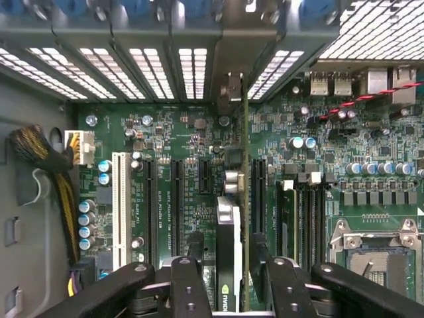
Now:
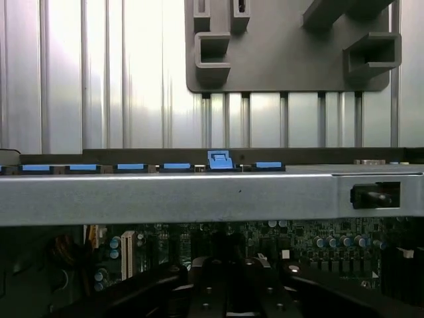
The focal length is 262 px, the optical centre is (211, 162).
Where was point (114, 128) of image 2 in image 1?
hidden
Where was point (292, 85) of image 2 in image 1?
out of view
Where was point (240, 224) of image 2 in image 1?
[258, 147]
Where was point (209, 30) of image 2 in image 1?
out of view
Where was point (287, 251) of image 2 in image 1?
[318, 173]
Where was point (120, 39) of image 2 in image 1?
out of view
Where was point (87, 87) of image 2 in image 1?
out of view
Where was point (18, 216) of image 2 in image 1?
out of view
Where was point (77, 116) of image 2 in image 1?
hidden
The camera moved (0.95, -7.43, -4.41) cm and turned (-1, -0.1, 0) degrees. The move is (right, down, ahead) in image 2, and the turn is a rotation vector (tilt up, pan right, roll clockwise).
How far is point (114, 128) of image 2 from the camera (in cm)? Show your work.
Match in image 1: hidden, so can't triangulate
Estimated depth ~ 26.1 cm
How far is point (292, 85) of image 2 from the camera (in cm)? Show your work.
Match in image 1: out of view, so can't triangulate
Estimated depth ~ 26.6 cm
